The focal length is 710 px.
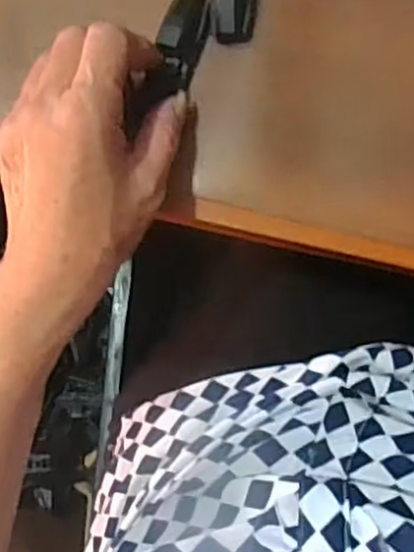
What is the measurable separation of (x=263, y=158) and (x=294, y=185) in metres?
0.021

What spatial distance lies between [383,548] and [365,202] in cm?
16.7

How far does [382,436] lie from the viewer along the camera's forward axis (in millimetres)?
357

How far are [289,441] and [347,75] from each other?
7.40 inches

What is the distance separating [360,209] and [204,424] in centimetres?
15.8

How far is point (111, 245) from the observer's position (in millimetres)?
321

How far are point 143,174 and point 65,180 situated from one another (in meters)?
0.039

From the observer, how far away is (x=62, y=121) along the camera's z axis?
30.8 cm

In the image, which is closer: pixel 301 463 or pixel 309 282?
pixel 301 463

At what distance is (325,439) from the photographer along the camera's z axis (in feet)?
1.173

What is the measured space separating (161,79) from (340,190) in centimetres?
10.6

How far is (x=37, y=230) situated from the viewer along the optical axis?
31.7cm

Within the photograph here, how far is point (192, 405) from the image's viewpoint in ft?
1.447

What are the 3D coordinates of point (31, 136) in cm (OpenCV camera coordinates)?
(-7.7, -6.1, 31.6)

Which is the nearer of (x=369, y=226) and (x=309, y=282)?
(x=369, y=226)

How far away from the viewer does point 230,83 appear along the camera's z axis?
1.231 feet

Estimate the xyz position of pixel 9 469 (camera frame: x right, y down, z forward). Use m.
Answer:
(-0.095, 0.094, 0.332)

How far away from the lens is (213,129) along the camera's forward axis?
0.374 m

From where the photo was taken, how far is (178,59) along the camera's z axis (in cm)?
37.3

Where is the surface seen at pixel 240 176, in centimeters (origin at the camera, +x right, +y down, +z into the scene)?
(1.6, -5.0, 37.0)
